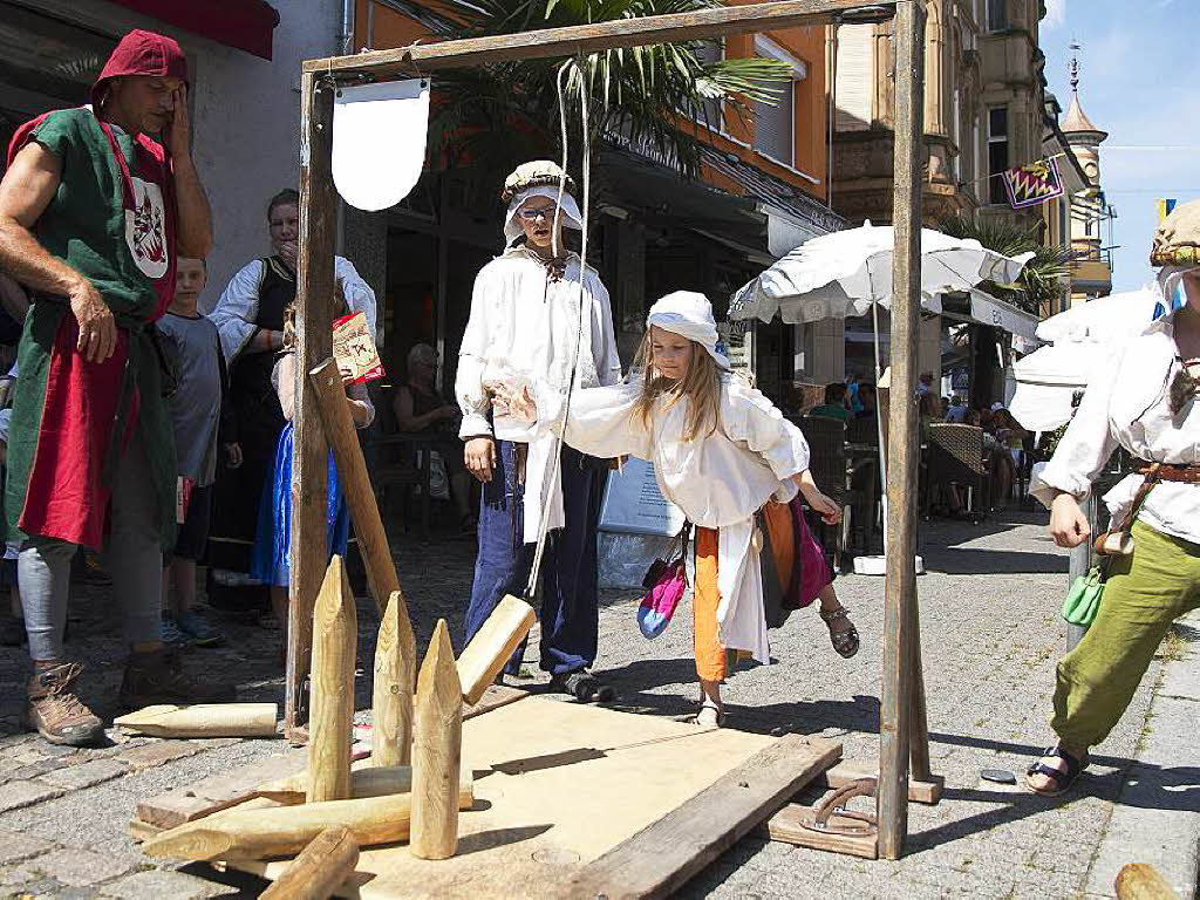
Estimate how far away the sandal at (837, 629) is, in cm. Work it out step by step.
Edges: (832, 609), (851, 658)
Actual size ≈ 18.9 cm
Size in the image = √((851 − 832)² + (658 − 609)²) = 53 px
Focal length ≈ 1240 px
Depth = focal length × actual size / size in the image = 1240 × 18.9 / 53 = 442.2 cm
